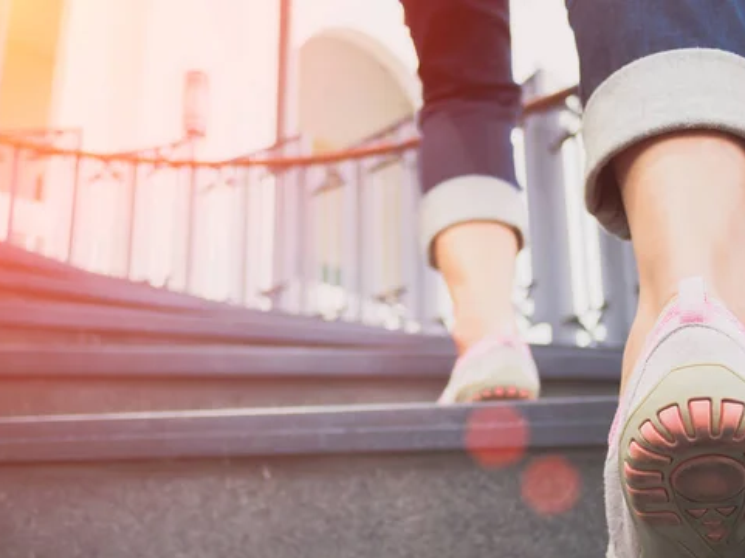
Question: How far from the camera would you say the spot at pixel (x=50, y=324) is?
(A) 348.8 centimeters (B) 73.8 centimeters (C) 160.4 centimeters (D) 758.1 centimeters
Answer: C

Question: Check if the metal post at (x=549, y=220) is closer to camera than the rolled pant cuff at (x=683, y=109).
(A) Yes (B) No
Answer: B

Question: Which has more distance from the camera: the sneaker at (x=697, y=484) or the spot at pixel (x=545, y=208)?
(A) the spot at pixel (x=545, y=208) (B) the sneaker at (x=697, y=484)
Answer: A

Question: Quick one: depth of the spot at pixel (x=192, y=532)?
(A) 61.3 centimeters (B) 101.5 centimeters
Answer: B

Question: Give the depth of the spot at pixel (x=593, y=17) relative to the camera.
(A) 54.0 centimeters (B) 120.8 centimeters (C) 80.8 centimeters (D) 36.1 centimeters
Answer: C

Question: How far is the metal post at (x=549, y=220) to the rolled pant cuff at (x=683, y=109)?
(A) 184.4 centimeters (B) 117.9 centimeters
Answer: A

